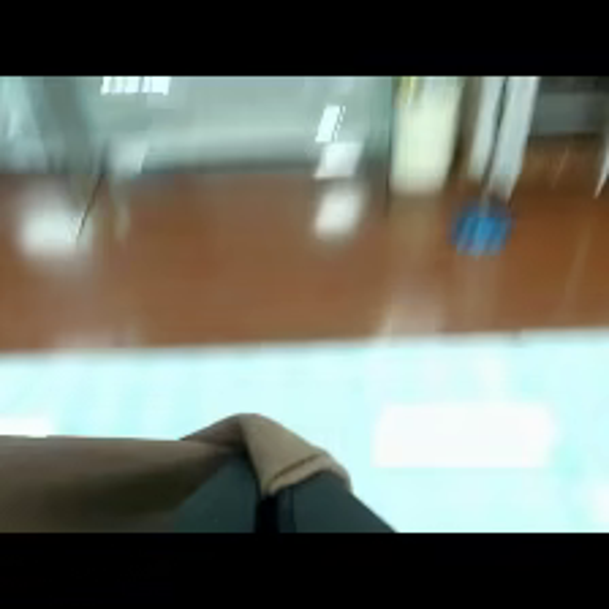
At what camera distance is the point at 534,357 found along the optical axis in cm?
90.0

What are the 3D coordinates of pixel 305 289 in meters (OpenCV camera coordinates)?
(0.073, -0.086, 1.099)

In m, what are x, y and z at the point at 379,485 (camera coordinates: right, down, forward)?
(0.141, 0.180, 0.764)

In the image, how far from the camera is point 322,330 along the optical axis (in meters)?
1.01

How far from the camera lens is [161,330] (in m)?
1.03

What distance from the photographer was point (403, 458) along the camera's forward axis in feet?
2.59

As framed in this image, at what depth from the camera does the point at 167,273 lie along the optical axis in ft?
3.80

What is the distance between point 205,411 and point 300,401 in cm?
13.4

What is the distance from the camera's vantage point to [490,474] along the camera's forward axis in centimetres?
76.1

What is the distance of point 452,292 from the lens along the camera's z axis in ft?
3.50

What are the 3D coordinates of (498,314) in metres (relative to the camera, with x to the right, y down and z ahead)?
(0.381, -0.040, 1.015)

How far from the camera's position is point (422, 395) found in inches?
34.01

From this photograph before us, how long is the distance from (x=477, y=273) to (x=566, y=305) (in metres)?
0.16

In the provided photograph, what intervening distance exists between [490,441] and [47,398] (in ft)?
2.02

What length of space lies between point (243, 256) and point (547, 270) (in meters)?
0.55

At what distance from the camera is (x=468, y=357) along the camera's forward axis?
910 millimetres

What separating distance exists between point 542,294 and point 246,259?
0.52 meters

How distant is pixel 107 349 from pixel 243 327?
0.22 meters
